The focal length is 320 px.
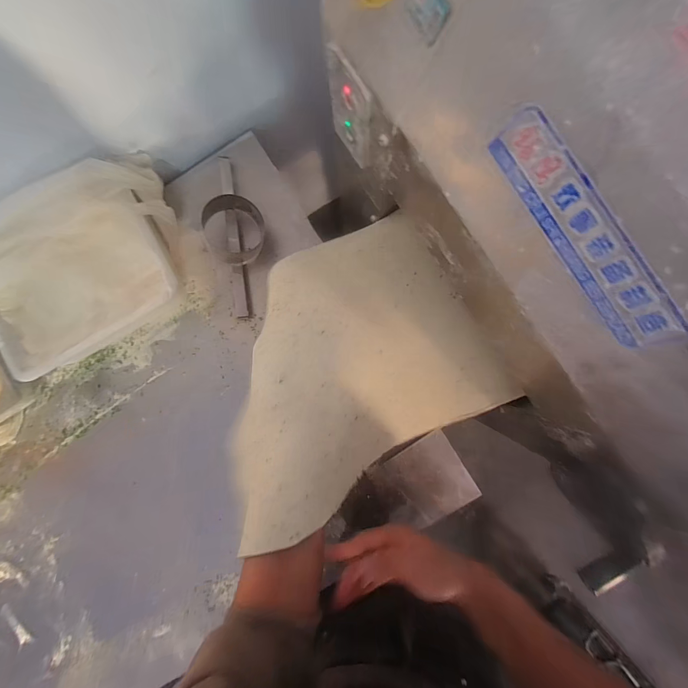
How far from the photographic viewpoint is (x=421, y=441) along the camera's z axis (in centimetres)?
57.9

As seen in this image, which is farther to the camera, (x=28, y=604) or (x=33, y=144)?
(x=33, y=144)

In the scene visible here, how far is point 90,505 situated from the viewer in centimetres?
62.9

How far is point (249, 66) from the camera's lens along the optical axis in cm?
52.6

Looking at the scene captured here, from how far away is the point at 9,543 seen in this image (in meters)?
0.620

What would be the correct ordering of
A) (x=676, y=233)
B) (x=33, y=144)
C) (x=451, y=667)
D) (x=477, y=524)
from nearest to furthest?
(x=676, y=233)
(x=451, y=667)
(x=33, y=144)
(x=477, y=524)

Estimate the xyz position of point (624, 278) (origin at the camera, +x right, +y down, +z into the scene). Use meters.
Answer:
(0.195, -0.046, 0.224)

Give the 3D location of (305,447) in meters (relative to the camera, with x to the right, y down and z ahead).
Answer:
(-0.045, 0.123, 0.380)

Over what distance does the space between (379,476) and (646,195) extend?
1.705 ft

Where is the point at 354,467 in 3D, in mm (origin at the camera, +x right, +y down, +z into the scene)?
(14, 163, 425)

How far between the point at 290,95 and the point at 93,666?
3.707ft

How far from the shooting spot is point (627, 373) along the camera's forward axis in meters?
0.251

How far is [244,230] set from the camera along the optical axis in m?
0.590

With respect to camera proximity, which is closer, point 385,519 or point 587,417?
point 587,417

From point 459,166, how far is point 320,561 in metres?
0.448

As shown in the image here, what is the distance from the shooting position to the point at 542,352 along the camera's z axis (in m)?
0.302

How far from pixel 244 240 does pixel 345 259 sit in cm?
21.5

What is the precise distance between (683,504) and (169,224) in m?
0.755

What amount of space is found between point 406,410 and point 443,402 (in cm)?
5.6

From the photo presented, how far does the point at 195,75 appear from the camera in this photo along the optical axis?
50.2 centimetres

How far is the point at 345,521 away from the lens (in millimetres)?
582

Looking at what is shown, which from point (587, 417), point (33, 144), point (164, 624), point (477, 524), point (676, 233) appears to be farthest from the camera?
point (477, 524)

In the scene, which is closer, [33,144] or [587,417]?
[587,417]
